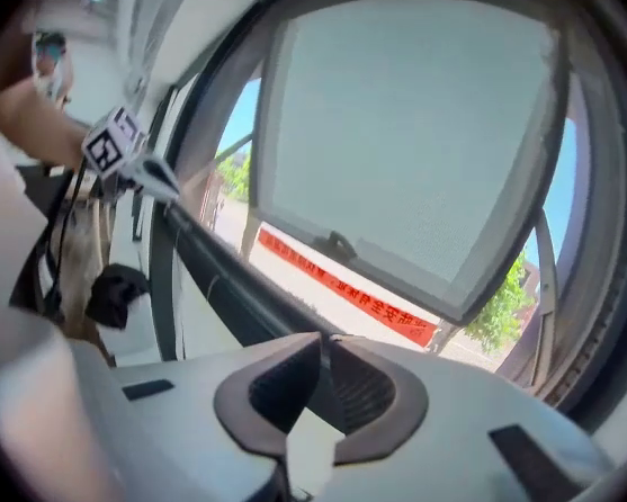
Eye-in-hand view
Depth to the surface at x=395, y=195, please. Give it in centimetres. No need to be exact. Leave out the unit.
35
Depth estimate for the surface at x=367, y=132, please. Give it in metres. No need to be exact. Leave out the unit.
0.34
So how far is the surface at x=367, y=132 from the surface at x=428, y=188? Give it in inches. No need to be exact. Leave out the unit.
8
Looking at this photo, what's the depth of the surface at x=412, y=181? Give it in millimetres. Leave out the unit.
321
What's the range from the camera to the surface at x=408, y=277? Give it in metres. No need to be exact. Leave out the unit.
0.39
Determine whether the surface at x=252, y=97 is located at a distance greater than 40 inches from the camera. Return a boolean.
False
